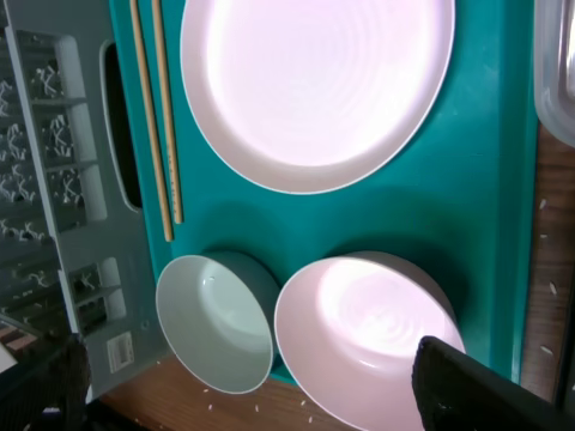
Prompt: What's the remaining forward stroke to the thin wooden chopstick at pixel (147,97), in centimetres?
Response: 28.5 cm

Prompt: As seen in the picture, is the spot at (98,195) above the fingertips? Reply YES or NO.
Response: YES

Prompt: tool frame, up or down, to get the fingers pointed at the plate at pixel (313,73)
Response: up

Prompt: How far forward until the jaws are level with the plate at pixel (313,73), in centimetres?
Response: 20.2 cm

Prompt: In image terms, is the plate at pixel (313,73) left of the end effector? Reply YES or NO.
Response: NO

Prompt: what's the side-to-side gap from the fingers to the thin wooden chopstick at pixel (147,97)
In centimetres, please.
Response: 9.2 cm to the left

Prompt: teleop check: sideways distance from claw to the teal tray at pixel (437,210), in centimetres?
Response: 11.5 cm to the right

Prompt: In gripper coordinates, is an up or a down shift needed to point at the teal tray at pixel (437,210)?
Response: down

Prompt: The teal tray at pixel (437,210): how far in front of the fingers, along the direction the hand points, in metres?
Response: 0.146 m

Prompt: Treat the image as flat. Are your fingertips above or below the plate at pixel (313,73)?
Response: below

